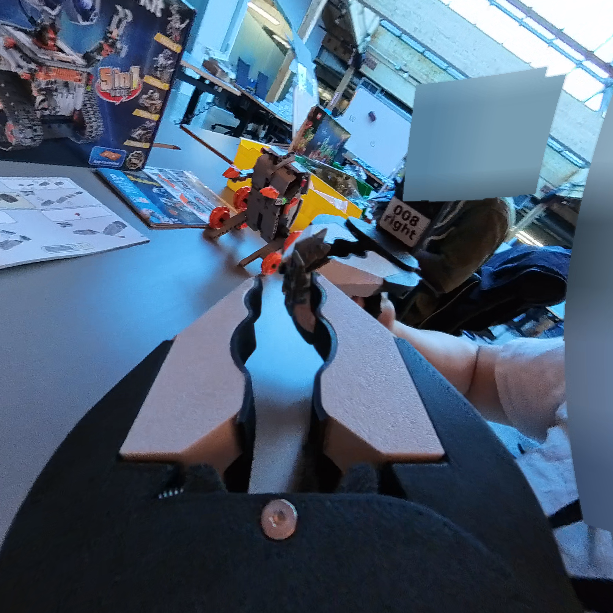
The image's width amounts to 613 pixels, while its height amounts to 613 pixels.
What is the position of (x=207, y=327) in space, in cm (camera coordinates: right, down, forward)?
(-3.3, 0.7, 9.8)

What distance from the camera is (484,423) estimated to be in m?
0.073

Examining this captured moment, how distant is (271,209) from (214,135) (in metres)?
0.803

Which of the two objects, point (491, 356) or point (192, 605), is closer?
point (192, 605)

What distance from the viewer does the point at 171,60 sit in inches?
15.39

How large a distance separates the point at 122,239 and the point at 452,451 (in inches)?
14.11

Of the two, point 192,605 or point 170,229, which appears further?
point 170,229

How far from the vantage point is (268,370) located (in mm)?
305

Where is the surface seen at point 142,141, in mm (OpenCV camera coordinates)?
(-243, -244, 434)

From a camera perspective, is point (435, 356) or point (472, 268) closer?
point (435, 356)

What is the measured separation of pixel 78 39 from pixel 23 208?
0.180 meters

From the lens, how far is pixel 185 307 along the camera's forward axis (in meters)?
0.301

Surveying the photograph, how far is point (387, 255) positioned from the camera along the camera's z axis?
0.243m

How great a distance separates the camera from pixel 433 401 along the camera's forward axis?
76 millimetres

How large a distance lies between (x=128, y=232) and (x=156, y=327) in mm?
146

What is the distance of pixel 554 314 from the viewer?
4812 millimetres

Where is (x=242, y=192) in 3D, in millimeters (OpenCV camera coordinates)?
(-100, -175, 460)

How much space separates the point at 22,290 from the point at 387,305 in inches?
11.59

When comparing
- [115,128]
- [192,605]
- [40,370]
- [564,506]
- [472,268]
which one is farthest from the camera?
[472,268]

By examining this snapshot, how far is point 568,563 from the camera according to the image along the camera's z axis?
0.220 m

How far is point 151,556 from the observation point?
0.045m

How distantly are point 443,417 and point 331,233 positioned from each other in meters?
0.163

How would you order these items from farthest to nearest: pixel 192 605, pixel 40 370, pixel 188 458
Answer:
pixel 40 370, pixel 188 458, pixel 192 605
